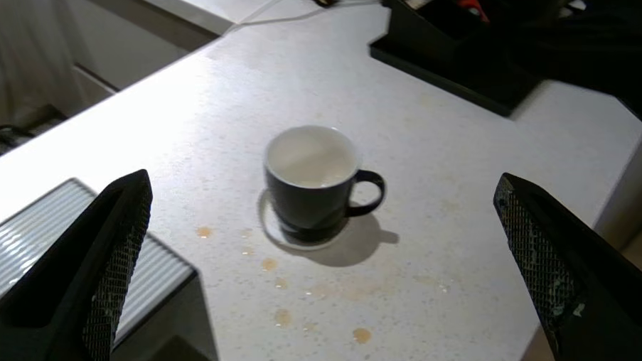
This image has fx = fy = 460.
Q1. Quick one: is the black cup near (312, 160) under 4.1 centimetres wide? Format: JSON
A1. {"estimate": false}

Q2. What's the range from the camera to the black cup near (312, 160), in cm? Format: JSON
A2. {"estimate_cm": 45.2}

